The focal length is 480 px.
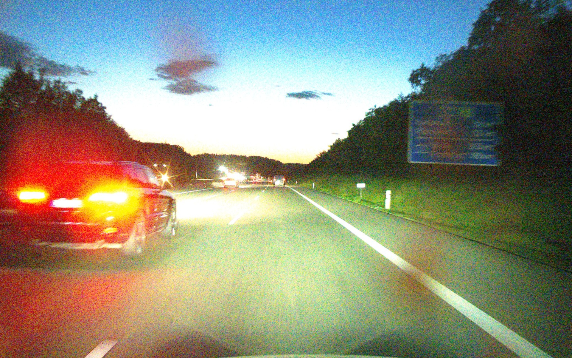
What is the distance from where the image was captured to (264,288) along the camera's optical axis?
6.71 m

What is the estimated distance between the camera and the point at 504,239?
13200 mm

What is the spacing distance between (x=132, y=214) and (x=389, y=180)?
127ft

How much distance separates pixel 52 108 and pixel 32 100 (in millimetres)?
2957

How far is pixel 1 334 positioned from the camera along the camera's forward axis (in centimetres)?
474

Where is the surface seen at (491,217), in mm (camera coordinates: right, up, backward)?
(7737, -1528, -18530)

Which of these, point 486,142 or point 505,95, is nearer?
point 486,142

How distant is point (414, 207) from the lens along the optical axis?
82.5 feet

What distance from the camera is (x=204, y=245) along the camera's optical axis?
10665mm

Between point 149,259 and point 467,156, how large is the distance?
1937cm

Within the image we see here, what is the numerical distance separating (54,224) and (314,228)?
9864 millimetres

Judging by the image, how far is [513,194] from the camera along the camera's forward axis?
2087 cm

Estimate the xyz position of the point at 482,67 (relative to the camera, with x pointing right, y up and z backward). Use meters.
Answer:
(10.70, 5.75, -26.80)

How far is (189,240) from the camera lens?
11.6 meters

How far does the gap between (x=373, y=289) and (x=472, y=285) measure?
163 cm

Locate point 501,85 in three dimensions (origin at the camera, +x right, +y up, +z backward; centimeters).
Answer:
(1042, 426, -2372)

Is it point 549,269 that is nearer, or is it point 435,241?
point 549,269

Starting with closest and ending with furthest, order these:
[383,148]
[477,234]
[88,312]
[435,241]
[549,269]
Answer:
[88,312] → [549,269] → [435,241] → [477,234] → [383,148]

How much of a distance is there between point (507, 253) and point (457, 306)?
16.9ft

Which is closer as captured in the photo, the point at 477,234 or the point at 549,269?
the point at 549,269

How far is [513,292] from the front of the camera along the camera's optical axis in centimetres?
677

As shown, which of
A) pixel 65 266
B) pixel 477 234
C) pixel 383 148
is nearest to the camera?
pixel 65 266

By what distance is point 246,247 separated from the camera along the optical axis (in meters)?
10.7
